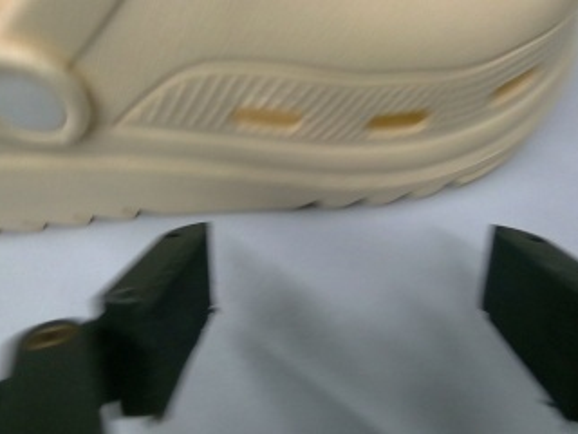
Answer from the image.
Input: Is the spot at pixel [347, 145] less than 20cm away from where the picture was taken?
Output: yes
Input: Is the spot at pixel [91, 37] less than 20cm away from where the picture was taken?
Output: yes
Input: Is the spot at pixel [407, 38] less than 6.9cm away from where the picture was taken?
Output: no
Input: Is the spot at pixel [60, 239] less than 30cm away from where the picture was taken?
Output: yes
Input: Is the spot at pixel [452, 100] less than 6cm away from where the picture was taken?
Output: no
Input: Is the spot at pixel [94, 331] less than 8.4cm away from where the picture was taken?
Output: yes
